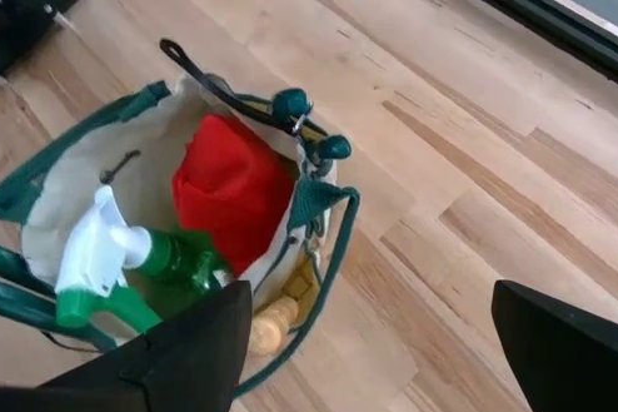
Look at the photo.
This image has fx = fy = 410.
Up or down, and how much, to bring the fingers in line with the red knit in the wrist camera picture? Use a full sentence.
In the eye-in-hand camera, the up/down gap between the gripper's aim and the red knit is 0.3 cm up.
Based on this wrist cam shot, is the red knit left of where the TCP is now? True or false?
true
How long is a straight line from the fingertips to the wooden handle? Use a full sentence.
The wooden handle sits 7.7 cm from the gripper's fingertips.
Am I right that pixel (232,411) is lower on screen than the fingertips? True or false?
True.
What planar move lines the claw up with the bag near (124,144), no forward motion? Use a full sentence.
Along its own axes, the gripper should go toward the bag by 15.9 cm left and 1.1 cm up.
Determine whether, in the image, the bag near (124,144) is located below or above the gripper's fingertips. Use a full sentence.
The bag near (124,144) appears above the gripper's fingertips in the image.
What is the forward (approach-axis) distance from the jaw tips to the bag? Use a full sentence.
The along-axis distance from the fingertips to the bag works out to 17.9 cm.
